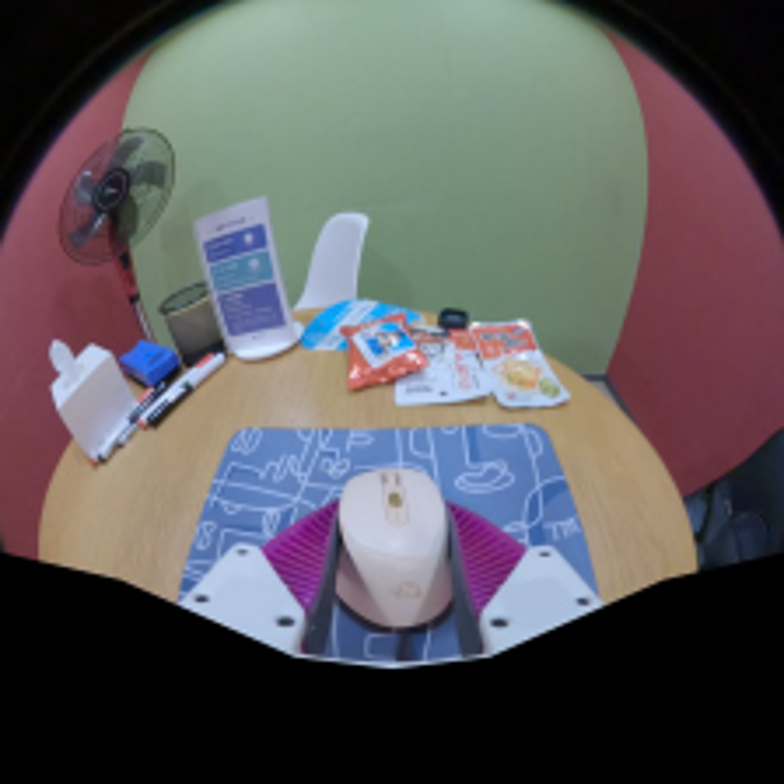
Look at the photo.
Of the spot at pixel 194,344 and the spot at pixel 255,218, the spot at pixel 194,344 is lower.
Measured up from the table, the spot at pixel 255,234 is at 15.7 cm.
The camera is 21.1 cm above the table.
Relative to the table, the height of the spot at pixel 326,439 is 0.0 cm.
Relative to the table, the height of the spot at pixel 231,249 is 14.6 cm.
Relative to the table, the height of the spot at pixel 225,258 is 13.6 cm.
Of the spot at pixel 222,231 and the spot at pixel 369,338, the spot at pixel 222,231 is higher.
